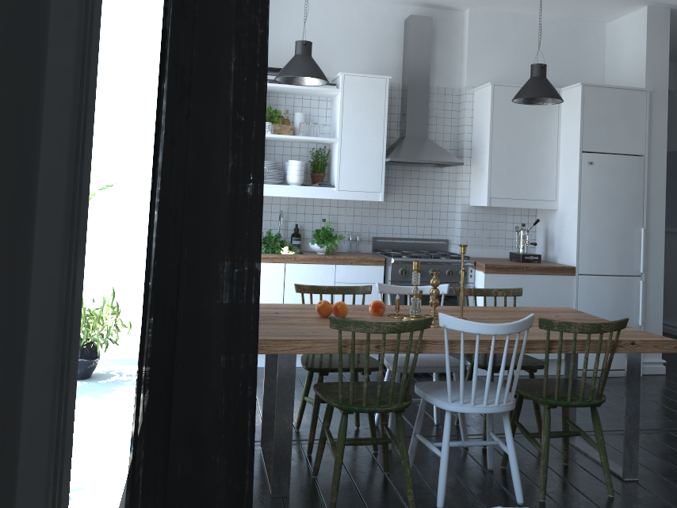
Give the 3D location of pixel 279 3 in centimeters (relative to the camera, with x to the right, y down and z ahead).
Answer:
(-51, -215, 581)

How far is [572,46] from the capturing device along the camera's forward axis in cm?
620

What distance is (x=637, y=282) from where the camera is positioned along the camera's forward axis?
5714mm

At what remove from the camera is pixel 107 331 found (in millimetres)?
2016

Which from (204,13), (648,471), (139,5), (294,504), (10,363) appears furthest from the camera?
(648,471)

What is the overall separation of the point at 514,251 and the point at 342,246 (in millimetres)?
1540

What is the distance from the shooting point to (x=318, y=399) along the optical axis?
148 inches

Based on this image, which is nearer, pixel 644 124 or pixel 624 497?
pixel 624 497

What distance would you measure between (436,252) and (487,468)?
280 centimetres

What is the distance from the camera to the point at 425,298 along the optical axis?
5584 mm

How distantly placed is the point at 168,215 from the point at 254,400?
166mm

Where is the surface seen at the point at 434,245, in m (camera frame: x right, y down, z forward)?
(0.86, -0.08, 6.23)

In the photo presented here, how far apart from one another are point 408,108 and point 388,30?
760 mm

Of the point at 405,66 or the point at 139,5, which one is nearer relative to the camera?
the point at 139,5

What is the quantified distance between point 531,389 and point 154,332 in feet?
11.2

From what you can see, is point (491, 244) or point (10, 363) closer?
point (10, 363)

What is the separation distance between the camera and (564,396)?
3.36 meters

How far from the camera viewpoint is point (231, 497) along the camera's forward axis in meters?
0.39

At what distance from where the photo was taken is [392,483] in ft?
11.2

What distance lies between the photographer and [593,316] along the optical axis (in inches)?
160

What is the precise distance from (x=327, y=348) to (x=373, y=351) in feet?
0.68

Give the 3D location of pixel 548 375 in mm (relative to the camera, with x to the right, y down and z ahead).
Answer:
(1691, 966, 5708)

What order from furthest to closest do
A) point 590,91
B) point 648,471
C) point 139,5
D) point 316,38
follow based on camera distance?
point 316,38 → point 590,91 → point 648,471 → point 139,5
